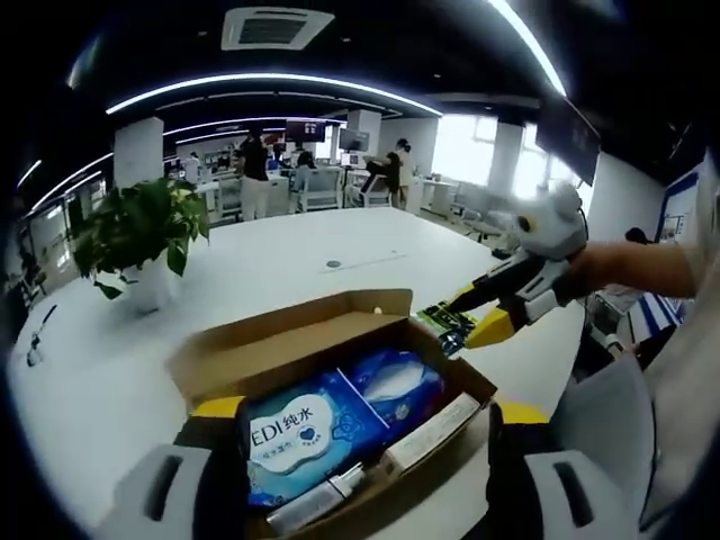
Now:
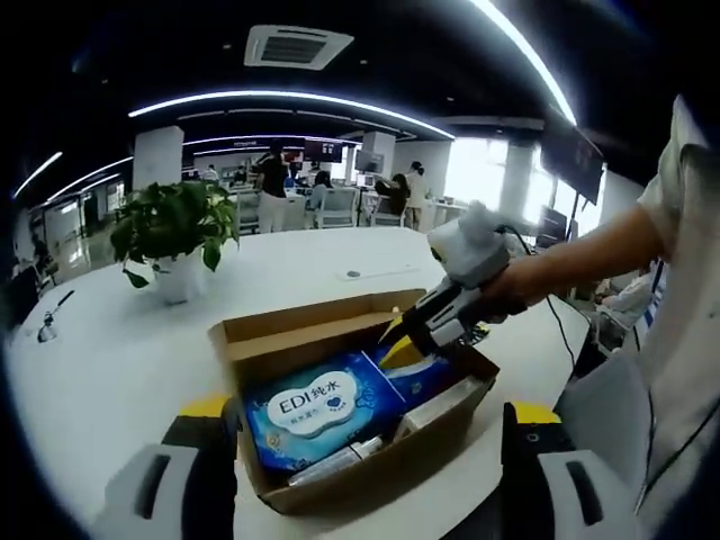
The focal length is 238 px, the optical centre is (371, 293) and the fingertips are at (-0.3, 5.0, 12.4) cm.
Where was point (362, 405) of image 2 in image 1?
[340, 437]
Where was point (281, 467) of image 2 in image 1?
[258, 504]
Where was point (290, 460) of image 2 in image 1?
[268, 496]
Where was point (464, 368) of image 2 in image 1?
[455, 386]
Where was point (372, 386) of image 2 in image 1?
[351, 412]
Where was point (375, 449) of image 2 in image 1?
[356, 483]
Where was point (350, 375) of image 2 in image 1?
[325, 398]
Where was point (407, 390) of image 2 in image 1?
[391, 416]
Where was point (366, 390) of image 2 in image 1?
[343, 418]
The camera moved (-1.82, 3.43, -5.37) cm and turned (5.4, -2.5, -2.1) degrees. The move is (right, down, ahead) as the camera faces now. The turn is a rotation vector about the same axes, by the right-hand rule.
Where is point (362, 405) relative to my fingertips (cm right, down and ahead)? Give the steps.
Match in image 1: (340, 437)
Lens distortion: too large to triangulate
Estimated depth ≈ 24.1 cm
Right of the camera ≈ -0.9 cm
Down from the camera ≈ 12.4 cm
Offset = (right, down, depth) - fingertips = (-0.9, 12.4, 24.1) - (-0.3, 5.0, 12.4) = (-0.6, 7.4, 11.7) cm
Between the fingers? no
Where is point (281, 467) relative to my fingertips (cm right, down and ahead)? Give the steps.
Match in image 1: (258, 504)
Lens distortion: too large to triangulate
Estimated depth ≈ 17.6 cm
Right of the camera ≈ -8.8 cm
Down from the camera ≈ 17.2 cm
Offset = (right, down, depth) - fingertips = (-8.8, 17.2, 17.6) - (-0.3, 5.0, 12.4) = (-8.5, 12.2, 5.2) cm
Between the fingers? no
